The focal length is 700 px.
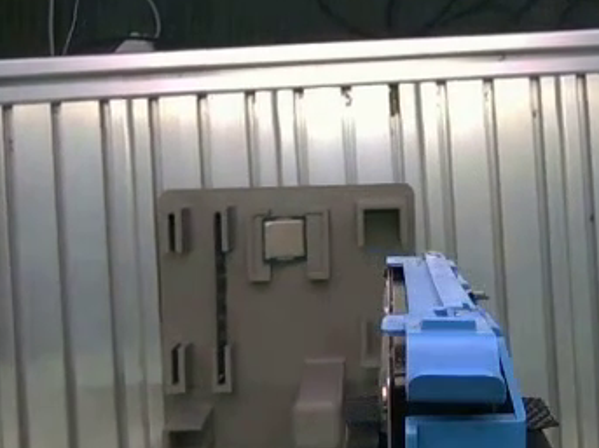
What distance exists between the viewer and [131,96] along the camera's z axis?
1.942ft

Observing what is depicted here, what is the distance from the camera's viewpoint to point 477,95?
0.57 metres

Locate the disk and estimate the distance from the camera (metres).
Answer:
[454, 436], 0.119 metres

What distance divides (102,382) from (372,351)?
226 millimetres

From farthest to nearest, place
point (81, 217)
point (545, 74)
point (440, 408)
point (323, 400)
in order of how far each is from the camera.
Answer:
point (81, 217) > point (545, 74) > point (323, 400) > point (440, 408)

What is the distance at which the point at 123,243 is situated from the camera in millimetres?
601

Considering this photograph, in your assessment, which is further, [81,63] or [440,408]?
[81,63]

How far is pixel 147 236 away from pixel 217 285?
0.08 meters

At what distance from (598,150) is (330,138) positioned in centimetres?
22.7

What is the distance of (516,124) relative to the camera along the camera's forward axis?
0.56 meters

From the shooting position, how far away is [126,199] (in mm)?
598

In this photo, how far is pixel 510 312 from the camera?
1.884 ft

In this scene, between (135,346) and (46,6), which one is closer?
(135,346)

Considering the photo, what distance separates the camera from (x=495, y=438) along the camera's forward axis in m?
0.12

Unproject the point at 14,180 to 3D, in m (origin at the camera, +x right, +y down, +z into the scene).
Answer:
(-0.232, -0.038, 0.606)

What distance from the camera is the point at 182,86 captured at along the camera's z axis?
58.6cm

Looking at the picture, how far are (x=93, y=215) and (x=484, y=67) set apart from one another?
0.35 metres

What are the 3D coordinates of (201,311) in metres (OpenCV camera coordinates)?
(-0.077, 0.070, 0.587)
